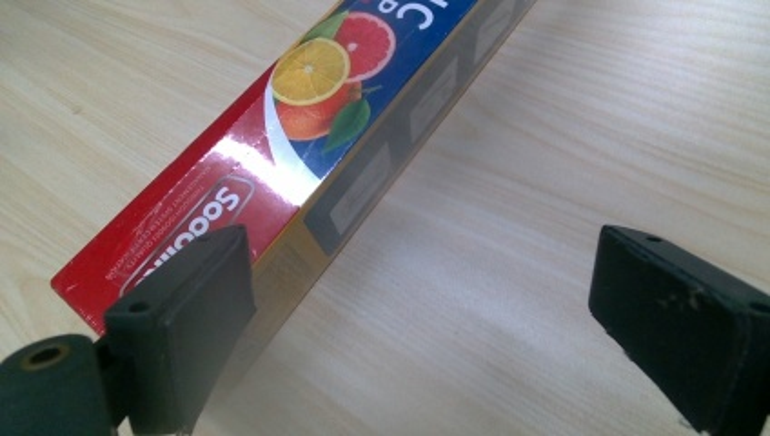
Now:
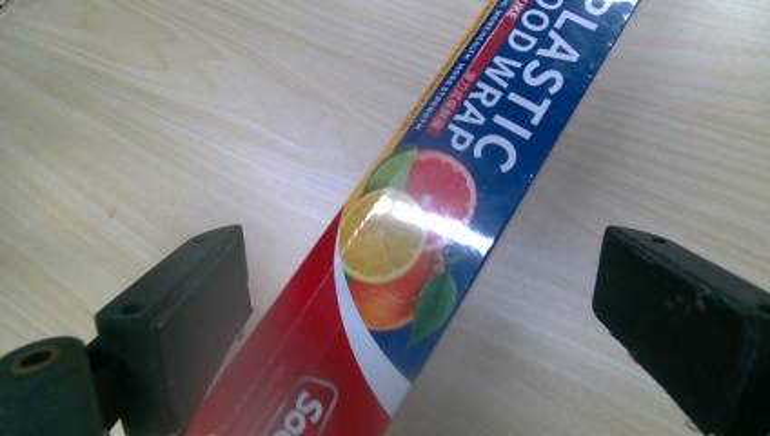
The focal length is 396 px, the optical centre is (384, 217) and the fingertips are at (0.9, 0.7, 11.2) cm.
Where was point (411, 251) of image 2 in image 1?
[334, 82]
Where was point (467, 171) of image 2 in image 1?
[389, 28]
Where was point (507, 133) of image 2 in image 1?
[427, 2]
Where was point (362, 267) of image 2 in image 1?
[289, 94]
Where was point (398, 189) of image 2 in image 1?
[328, 39]
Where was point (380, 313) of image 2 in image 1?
[300, 127]
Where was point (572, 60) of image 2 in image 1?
out of view
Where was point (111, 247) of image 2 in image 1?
[72, 138]
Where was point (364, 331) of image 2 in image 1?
[284, 140]
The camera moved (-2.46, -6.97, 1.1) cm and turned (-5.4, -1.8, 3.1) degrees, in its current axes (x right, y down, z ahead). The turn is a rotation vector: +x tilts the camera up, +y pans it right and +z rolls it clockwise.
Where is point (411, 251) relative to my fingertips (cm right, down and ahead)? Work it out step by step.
In image 1: (334, 82)
Lens distortion: small
Without the rotation = (334, 82) rotated by (5.4, 1.8, -3.1) degrees = (336, 42)
Disparity in y = 42 − 251 = -209 px
Pixels from centre = 42 − 217 = -175 px
Depth = (focal length × move down − pixels from centre × move ahead) ÷ disparity = (396 × (-6.97) − (-175) × 1.1) ÷ (-209) = (-2760.12 − (-192.5)) ÷ (-209) = -2567.62 ÷ (-209) = 12.3 cm
Right of the camera = (x − centre x) × depth ÷ focal length = (411 − 384) × 12.3 ÷ 396 = 0.8 cm
Down from the camera = (y − centre y) × depth ÷ focal length = (251 − 217) × 12.3 ÷ 396 = 1.1 cm
Offset = (right, down, depth) − fingertips = (0.8, 1.1, 12.3) − (0.9, 0.7, 11.2) = (-0.1, 0.4, 1.1) cm
Between the fingers? maybe
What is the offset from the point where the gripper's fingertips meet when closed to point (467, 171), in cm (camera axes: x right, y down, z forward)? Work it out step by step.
In image 1: (389, 28)
Lens distortion: small
Without the rotation = (389, 28) rotated by (5.4, 1.8, -3.1) degrees = (390, -21)
Disparity in y = -21 − 171 = -192 px
Pixels from centre = -21 − 217 = -238 px
Depth = (focal length × move down − pixels from centre × move ahead) ÷ disparity = (396 × (-6.97) − (-238) × 1.1) ÷ (-192) = (-2760.12 − (-261.8)) ÷ (-192) = -2498.32 ÷ (-192) = 13.0 cm
Right of the camera = (x − centre x) × depth ÷ focal length = (467 − 384) × 13.0 ÷ 396 = 2.7 cm
Down from the camera = (y − centre y) × depth ÷ focal length = (171 − 217) × 13.0 ÷ 396 = -1.5 cm
Offset = (right, down, depth) − fingertips = (2.7, -1.5, 13.0) − (0.9, 0.7, 11.2) = (1.8, -2.2, 1.8) cm
Between the fingers? no
